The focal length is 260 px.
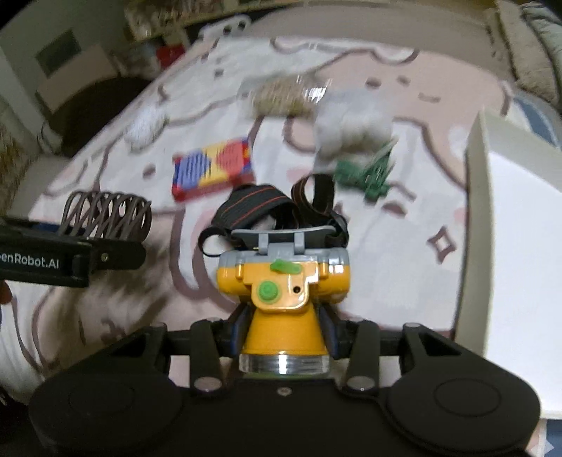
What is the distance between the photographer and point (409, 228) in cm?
21.4

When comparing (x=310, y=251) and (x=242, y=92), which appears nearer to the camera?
(x=310, y=251)

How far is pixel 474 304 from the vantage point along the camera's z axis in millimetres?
136

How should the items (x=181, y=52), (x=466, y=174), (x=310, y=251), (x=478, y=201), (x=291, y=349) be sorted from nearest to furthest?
1. (x=291, y=349)
2. (x=310, y=251)
3. (x=478, y=201)
4. (x=466, y=174)
5. (x=181, y=52)

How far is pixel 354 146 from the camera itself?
230 mm

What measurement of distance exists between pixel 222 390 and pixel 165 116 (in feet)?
1.337

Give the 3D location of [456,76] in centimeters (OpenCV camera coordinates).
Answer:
(28.8, -28.7, 30.5)

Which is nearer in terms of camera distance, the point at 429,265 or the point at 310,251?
the point at 310,251

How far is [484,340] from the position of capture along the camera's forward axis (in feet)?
0.346

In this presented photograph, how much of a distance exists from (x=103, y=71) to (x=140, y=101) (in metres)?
1.392

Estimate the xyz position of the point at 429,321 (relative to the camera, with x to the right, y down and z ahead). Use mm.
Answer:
(108, 58, 172)

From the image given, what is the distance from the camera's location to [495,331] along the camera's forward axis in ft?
0.492

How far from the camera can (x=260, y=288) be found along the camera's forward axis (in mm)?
114

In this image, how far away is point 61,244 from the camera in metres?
0.088

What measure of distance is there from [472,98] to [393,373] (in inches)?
15.63

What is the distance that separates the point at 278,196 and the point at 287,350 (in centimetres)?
9.9

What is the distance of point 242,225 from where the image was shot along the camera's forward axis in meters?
0.158

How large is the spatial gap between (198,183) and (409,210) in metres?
0.208

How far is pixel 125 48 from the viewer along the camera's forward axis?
1063 mm

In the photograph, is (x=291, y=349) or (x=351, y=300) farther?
(x=351, y=300)

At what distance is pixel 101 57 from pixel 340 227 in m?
1.933

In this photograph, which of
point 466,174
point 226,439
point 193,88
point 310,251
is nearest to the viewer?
point 226,439

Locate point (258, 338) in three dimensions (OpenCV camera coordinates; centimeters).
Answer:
(-1.3, 4.1, 10.9)
